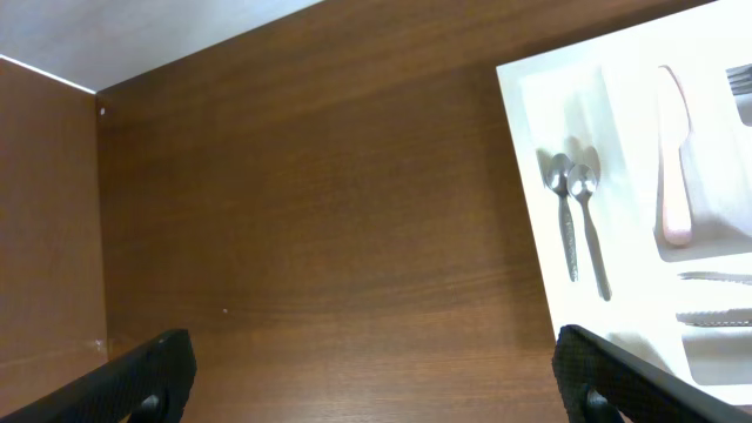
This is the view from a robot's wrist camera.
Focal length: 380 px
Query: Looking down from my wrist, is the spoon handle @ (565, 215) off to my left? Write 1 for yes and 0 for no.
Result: 0
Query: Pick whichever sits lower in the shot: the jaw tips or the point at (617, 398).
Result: the point at (617, 398)
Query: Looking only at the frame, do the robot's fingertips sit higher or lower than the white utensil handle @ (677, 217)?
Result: lower
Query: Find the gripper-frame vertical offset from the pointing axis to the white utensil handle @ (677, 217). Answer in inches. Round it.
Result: down 4 inches
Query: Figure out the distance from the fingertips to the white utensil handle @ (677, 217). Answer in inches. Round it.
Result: 16 inches
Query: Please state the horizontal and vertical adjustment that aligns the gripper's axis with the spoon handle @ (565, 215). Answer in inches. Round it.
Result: right 8 inches; down 4 inches
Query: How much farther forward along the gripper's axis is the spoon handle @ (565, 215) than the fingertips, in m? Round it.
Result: 0.29 metres
